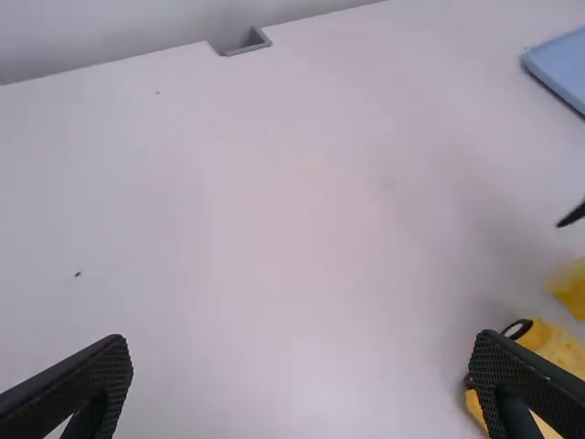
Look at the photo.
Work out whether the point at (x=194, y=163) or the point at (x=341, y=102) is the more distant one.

the point at (x=341, y=102)

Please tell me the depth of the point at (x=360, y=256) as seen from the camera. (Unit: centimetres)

~28.0 centimetres

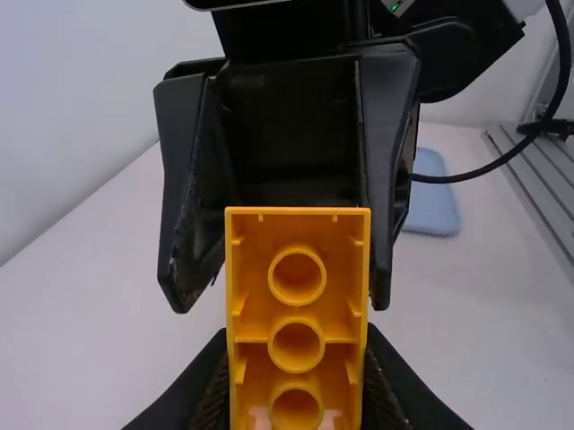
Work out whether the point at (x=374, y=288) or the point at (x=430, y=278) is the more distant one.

the point at (x=430, y=278)

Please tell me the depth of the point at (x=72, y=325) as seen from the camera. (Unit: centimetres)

~34.5 centimetres

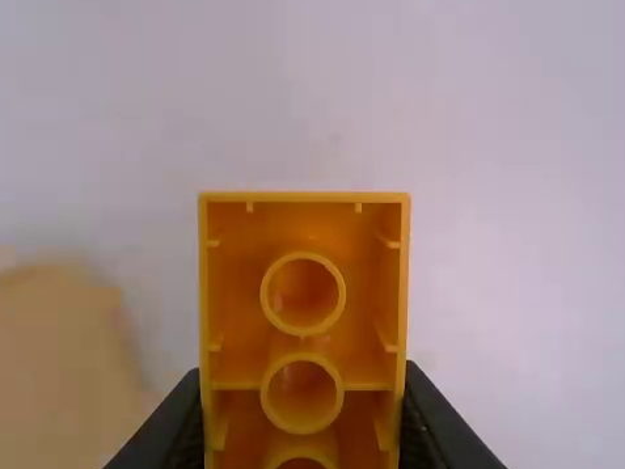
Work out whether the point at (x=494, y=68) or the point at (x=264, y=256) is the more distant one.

the point at (x=494, y=68)

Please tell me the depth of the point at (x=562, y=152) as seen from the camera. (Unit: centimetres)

~23.1 centimetres

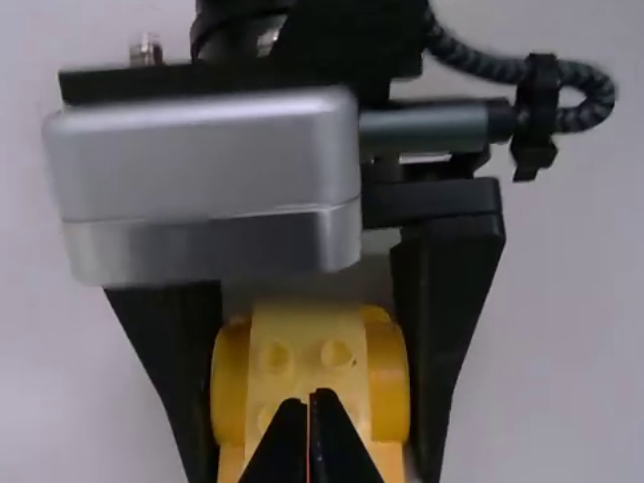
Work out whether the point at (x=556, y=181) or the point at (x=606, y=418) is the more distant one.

the point at (x=556, y=181)

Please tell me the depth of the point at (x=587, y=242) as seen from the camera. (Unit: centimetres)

~20.3 centimetres

